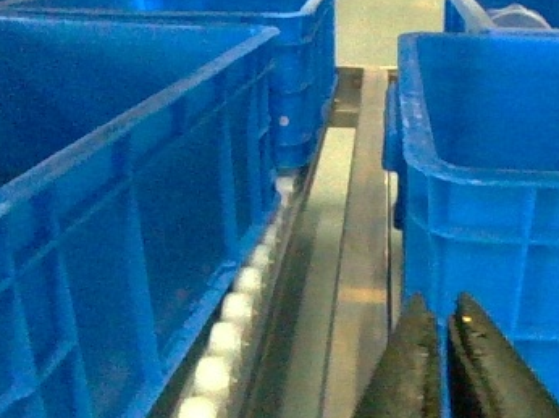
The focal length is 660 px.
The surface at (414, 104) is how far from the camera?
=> about 337 mm
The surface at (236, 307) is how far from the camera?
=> about 476 mm
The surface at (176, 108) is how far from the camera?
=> about 378 mm
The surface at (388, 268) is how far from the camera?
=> about 568 mm
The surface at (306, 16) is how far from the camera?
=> about 617 mm
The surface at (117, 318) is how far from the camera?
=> about 349 mm
